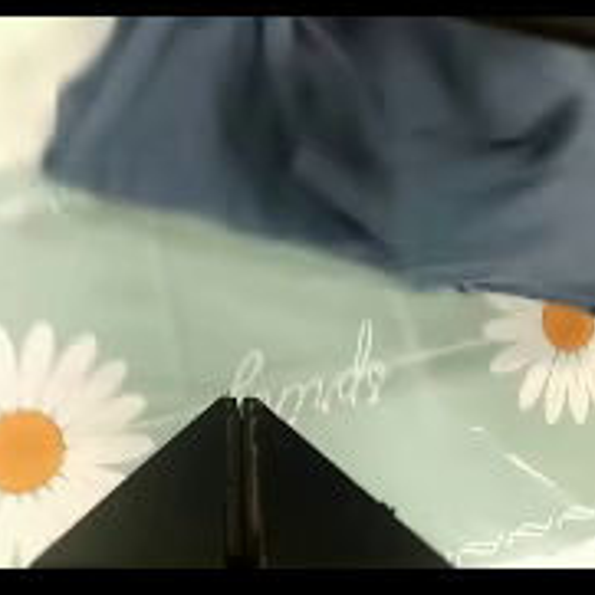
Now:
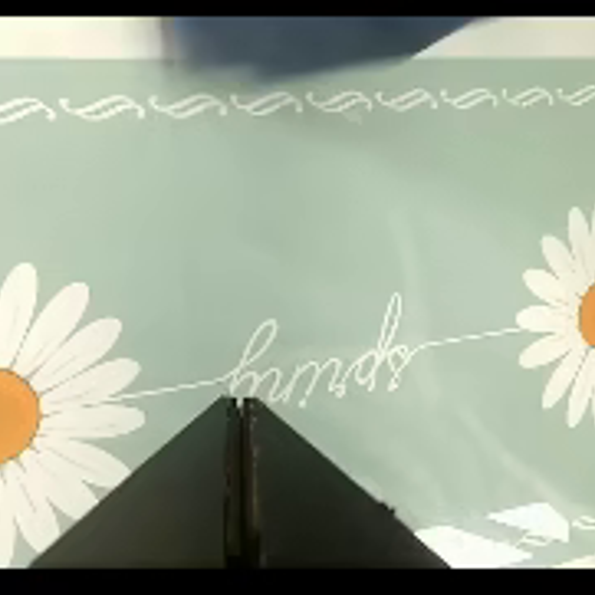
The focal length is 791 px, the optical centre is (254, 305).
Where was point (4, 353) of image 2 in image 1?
[31, 397]
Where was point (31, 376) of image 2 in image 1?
[54, 414]
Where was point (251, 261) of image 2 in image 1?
[232, 302]
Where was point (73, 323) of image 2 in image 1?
[86, 367]
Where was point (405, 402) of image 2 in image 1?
[387, 413]
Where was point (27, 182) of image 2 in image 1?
[38, 256]
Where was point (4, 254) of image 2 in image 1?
[24, 316]
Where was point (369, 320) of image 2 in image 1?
[344, 343]
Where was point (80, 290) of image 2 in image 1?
[90, 339]
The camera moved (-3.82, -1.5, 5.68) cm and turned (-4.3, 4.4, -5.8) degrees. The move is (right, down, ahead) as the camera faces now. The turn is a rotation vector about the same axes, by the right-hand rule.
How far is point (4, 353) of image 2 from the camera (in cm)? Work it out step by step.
Match in image 1: (31, 397)
Lens distortion: small
With the camera's turn undone = (31, 397) rotated by (4.3, -4.4, 5.8) degrees = (-40, 312)
Shift in x = -40 - 4 = -44 px
Pixels from centre = -40 - 254 = -294 px
Depth = (focal length * move right - pixels from centre * move ahead) / shift = (791 * (-3.82) - (-294) * 5.68) / (-44) = (-3021.62 - (-1669.92)) / (-44) = -1351.7 / (-44) = 30.7 cm
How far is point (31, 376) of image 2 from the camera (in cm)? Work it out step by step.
Match in image 1: (54, 414)
Lens distortion: small
With the camera's turn undone = (54, 414) rotated by (4.3, -4.4, 5.8) degrees = (-18, 332)
Shift in x = -18 - 31 = -49 px
Pixels from centre = -18 - 254 = -272 px
Depth = (focal length * move right - pixels from centre * move ahead) / shift = (791 * (-3.82) - (-272) * 5.68) / (-49) = (-3021.62 - (-1544.96)) / (-49) = -1476.66 / (-49) = 30.1 cm
